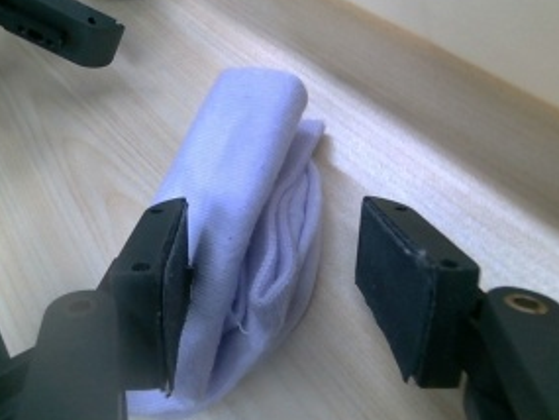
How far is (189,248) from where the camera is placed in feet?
0.318

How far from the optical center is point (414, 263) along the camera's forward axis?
74mm

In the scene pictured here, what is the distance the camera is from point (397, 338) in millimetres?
80

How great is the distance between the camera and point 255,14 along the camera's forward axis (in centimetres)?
16.6

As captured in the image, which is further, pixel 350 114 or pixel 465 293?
pixel 350 114

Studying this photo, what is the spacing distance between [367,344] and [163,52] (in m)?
0.140

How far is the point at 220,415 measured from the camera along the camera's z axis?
0.410 feet

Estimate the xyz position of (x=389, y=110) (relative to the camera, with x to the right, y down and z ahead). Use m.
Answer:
(0.034, -0.031, 0.136)

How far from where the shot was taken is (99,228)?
0.529 ft

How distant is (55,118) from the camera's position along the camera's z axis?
190mm

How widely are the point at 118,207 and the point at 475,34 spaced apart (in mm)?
130

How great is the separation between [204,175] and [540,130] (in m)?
0.089

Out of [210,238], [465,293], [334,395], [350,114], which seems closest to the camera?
[465,293]

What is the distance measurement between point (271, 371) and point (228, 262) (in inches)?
1.89

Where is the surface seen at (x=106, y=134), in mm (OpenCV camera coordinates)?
(-74, -32, 175)

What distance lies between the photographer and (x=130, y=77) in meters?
0.181

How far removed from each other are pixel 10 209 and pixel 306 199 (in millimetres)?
139

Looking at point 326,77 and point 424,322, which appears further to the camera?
point 326,77

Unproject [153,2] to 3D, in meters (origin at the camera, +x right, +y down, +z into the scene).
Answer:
(-0.058, -0.095, 0.190)

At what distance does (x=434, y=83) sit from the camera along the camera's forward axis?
0.133 metres

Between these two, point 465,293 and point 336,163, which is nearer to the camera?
point 465,293

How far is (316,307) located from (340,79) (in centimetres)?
7.5

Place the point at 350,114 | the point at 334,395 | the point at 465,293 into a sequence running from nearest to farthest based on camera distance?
1. the point at 465,293
2. the point at 334,395
3. the point at 350,114
